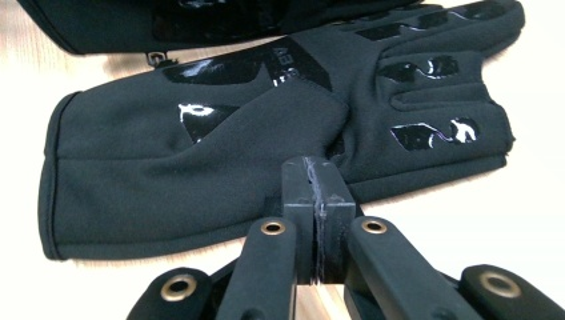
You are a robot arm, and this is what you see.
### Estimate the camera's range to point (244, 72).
16.5 centimeters

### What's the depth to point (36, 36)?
19.7 centimeters

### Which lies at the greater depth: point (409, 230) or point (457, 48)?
point (457, 48)

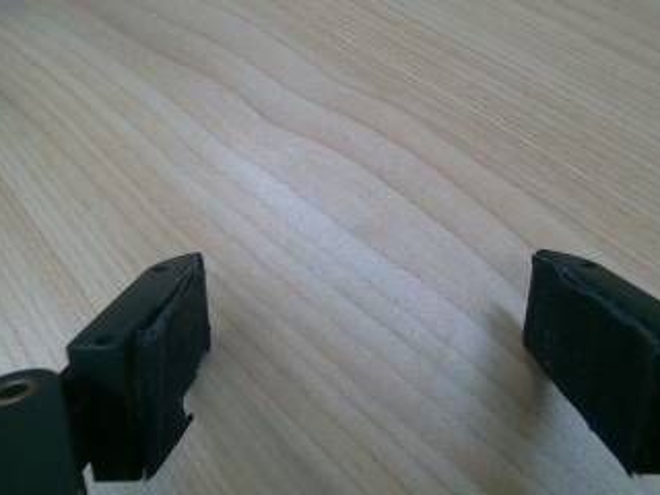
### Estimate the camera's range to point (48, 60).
15.2 centimeters

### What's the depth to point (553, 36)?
16.2 centimeters

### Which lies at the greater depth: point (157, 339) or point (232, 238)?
point (232, 238)

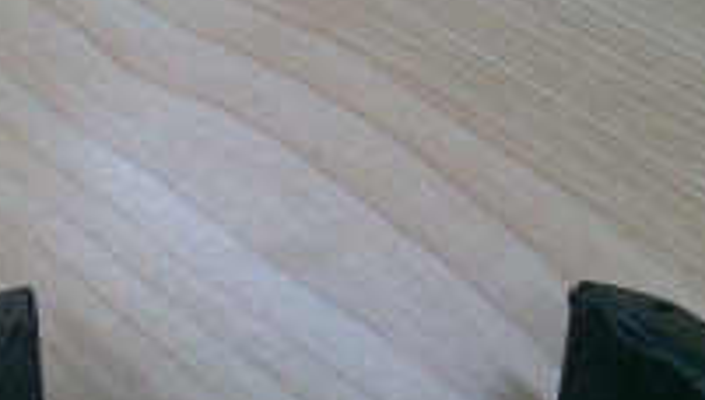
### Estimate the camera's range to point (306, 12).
15.3 centimeters

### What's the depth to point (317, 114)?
13.8 centimeters

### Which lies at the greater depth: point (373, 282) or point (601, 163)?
point (601, 163)

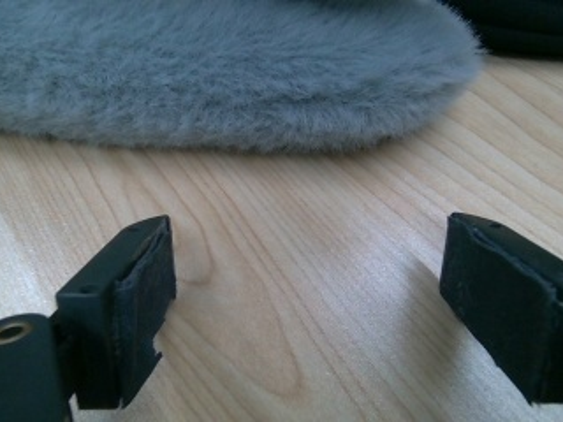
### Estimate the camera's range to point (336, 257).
11.0 centimeters

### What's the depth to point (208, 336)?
9.8 centimeters

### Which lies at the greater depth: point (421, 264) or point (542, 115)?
point (542, 115)

